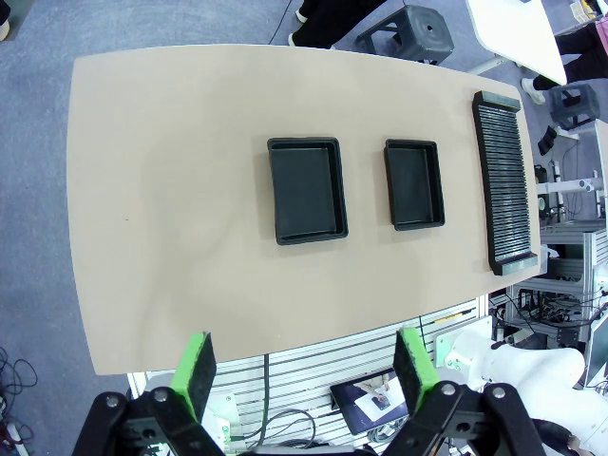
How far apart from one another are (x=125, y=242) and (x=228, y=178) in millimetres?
215

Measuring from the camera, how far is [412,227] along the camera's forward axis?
681mm

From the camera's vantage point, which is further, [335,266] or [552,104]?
[552,104]

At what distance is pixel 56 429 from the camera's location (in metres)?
1.15

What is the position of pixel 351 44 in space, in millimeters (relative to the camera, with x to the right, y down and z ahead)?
(254, -1025, 1657)

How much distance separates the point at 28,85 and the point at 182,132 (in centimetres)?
129.8

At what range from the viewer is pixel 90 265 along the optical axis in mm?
512

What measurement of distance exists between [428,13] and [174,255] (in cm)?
158.5

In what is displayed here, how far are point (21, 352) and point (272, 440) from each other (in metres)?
1.28

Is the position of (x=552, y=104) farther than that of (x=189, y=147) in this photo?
Yes

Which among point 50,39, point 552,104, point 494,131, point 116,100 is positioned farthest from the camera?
point 552,104

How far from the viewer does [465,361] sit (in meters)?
0.87

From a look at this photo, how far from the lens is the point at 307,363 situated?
0.79 metres

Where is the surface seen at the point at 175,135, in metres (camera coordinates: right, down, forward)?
(-0.228, -0.172, 0.559)

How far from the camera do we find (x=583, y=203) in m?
2.58

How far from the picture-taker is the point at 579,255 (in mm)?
1568

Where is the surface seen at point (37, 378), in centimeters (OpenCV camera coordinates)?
(-125.2, 68.5, 113.9)

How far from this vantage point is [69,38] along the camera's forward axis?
1154 millimetres

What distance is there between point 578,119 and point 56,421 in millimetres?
4467

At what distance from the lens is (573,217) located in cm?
249.0

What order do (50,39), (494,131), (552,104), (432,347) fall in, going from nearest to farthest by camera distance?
(494,131) → (432,347) → (50,39) → (552,104)

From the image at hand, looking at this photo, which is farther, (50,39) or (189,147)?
(50,39)

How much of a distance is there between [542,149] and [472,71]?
1631 mm
